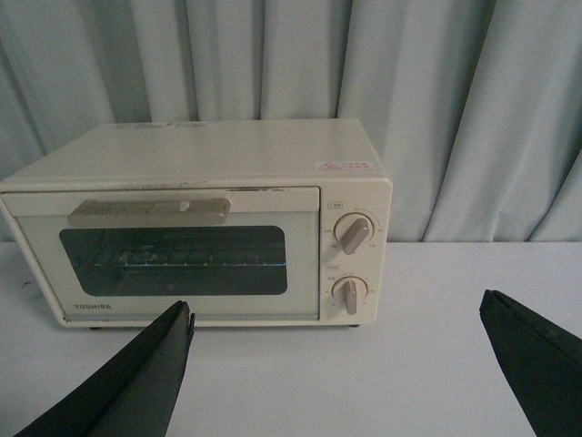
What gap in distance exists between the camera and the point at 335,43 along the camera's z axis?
1.406 ft

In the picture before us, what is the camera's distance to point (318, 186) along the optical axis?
12.02 inches

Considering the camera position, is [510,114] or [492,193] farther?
[492,193]

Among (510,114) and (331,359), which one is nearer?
(331,359)

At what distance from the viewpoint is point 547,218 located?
0.53m

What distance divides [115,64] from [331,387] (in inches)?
17.90

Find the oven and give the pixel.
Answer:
[195,228]

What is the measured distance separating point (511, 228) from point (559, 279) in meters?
0.10

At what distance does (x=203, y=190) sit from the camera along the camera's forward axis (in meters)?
0.31

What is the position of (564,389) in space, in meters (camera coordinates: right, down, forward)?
(0.056, 0.034, 0.074)

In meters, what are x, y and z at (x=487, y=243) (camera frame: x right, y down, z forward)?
(0.308, 0.033, 0.565)

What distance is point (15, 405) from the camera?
0.35 metres

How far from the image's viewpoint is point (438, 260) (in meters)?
0.53

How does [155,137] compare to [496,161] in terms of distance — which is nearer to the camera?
[155,137]

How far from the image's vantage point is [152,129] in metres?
0.44

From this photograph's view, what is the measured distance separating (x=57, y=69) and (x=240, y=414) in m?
0.44

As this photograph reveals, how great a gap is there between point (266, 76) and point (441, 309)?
359 millimetres

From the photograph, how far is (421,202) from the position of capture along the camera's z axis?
0.53m
